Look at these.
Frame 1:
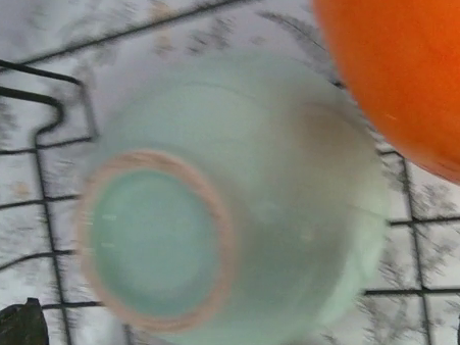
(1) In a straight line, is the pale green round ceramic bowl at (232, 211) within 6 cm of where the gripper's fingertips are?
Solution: Yep
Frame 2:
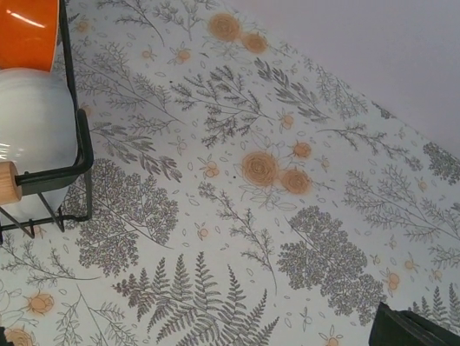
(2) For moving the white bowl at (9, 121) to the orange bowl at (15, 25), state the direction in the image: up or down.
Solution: Up
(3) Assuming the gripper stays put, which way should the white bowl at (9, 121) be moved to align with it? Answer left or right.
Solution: Right
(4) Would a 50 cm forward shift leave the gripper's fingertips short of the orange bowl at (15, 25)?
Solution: Nope
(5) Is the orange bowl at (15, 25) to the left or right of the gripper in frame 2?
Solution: Left
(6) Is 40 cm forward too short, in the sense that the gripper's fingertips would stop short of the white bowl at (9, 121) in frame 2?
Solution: Nope
